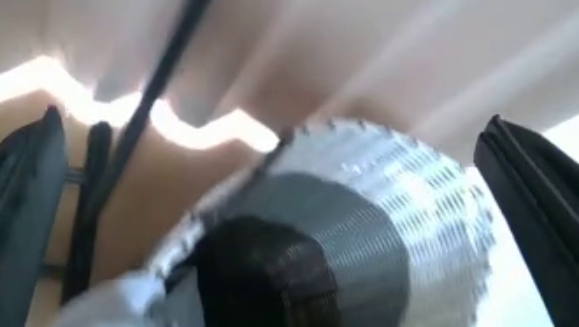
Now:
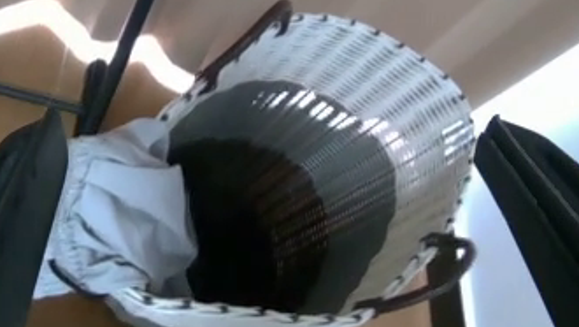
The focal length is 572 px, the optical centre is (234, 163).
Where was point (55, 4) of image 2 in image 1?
[54, 67]
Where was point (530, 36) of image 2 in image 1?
[554, 96]
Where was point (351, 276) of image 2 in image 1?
out of view
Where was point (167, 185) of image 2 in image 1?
out of view
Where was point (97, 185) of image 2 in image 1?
out of view
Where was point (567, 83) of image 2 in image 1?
out of view
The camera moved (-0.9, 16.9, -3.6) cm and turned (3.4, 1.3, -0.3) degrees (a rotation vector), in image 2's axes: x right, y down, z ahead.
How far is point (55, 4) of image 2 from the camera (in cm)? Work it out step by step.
Same point in image 1: (54, 67)
Lens distortion: small
With the camera's turn undone = (54, 67) rotated by (-3.4, -1.3, 0.3) degrees = (42, 100)
Shift in y = 100 − 4 = 96 px
Pixels from centre = 100 − 163 = -63 px
Depth = (focal length × move down − pixels from centre × move ahead) / shift = (572 × 16.9 − (-63) × (-3.6)) / 96 = (9666.8 − 226.8) / 96 = 9440 / 96 = 98.3 cm
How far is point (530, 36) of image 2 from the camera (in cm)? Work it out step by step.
Same point in image 1: (554, 96)
Lens distortion: small
With the camera's turn undone = (554, 96) rotated by (-3.4, -1.3, 0.3) degrees = (536, 132)
Shift in y = 132 − 36 = 96 px
Pixels from centre = 132 − 163 = -31 px
Depth = (focal length × move down − pixels from centre × move ahead) / shift = (572 × 16.9 − (-31) × (-3.6)) / 96 = (9666.8 − 111.6) / 96 = 9555.2 / 96 = 99.5 cm
